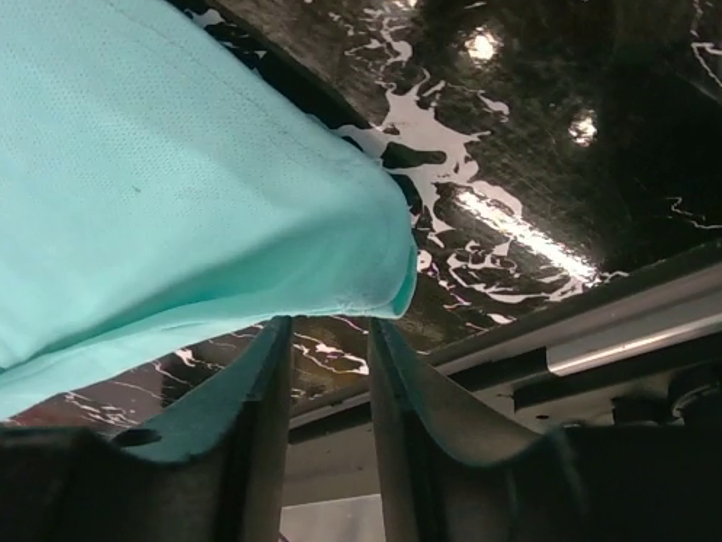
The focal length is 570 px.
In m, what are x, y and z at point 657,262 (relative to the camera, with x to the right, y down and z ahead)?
(0.094, -0.003, 0.184)

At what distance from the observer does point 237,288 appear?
0.21 meters

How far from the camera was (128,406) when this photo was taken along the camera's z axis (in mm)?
387

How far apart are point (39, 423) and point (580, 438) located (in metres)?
0.52

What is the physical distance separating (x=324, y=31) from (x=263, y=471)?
0.09 meters

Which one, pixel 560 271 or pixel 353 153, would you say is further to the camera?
pixel 560 271

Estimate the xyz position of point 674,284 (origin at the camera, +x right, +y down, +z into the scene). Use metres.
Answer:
(0.106, 0.004, 0.195)

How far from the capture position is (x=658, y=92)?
0.13 m

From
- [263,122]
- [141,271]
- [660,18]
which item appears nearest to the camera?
[660,18]

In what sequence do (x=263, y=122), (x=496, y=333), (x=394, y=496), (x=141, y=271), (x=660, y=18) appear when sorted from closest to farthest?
(x=394, y=496) → (x=660, y=18) → (x=263, y=122) → (x=141, y=271) → (x=496, y=333)

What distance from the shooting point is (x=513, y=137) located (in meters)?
0.15

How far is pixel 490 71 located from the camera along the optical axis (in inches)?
5.11

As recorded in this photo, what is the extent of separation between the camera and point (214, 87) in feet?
0.45

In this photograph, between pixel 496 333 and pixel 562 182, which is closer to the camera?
pixel 562 182

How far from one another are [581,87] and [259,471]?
0.11 m

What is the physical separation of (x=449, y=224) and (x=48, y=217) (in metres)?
0.14

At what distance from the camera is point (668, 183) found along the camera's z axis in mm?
154

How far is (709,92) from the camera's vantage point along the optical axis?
128 millimetres

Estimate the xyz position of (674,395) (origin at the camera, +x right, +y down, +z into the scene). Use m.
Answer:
(0.125, 0.050, 0.232)

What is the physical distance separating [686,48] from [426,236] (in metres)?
0.09

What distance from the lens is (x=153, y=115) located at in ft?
0.49

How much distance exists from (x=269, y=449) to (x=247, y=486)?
0.02m

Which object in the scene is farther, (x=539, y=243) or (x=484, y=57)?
(x=539, y=243)
